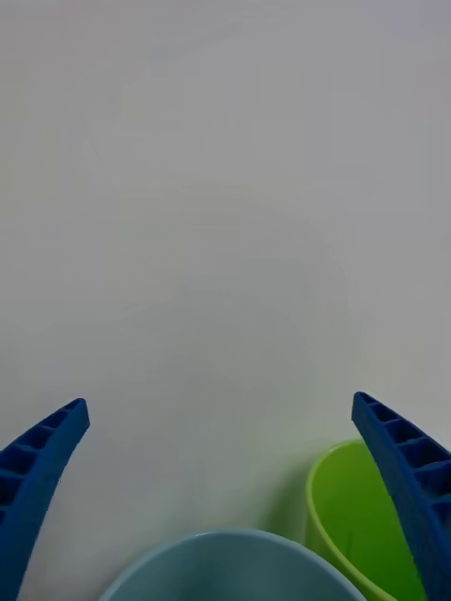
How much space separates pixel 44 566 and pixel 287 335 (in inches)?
8.10

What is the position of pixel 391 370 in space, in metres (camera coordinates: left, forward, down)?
(-0.171, 0.375, 0.069)

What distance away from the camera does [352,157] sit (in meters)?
0.277

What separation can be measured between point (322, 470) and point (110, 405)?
20.6 cm

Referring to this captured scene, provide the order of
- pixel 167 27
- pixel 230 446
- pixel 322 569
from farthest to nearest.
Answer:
1. pixel 230 446
2. pixel 322 569
3. pixel 167 27

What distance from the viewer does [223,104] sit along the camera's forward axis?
8.45 inches

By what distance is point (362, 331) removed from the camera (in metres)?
0.332

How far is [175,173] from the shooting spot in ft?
0.675

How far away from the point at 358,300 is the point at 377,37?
201 millimetres

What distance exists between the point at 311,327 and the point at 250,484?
13.3 centimetres

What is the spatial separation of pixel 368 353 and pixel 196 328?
0.645ft

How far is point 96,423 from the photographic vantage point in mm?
204

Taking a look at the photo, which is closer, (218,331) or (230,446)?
(218,331)

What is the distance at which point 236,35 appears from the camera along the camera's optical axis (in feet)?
0.701

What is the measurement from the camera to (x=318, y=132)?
0.255 m

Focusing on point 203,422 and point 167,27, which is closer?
point 167,27

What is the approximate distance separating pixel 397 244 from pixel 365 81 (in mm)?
139

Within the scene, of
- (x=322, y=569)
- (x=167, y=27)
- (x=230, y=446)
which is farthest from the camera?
(x=230, y=446)

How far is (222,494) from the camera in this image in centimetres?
27.4

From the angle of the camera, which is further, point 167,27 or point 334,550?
point 334,550

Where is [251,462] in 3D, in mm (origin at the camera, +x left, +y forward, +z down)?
(-21, 285, 124)

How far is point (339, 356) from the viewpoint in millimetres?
321

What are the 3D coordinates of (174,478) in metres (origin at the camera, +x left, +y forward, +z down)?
(0.033, 0.245, 0.117)
